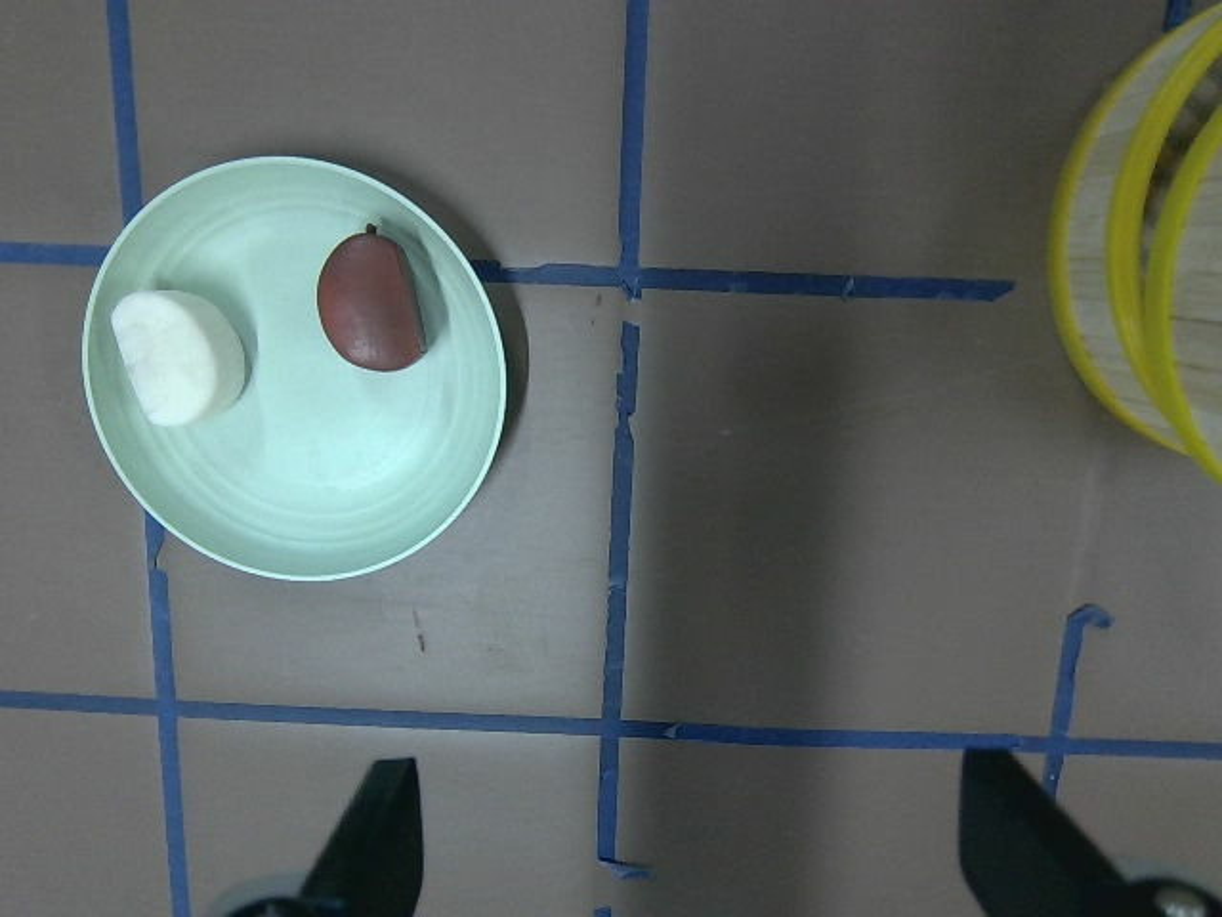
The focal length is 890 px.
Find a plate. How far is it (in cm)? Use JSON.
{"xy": [337, 467], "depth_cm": 44.8}
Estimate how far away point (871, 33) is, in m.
0.404
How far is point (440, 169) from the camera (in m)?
0.420
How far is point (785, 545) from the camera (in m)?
0.457
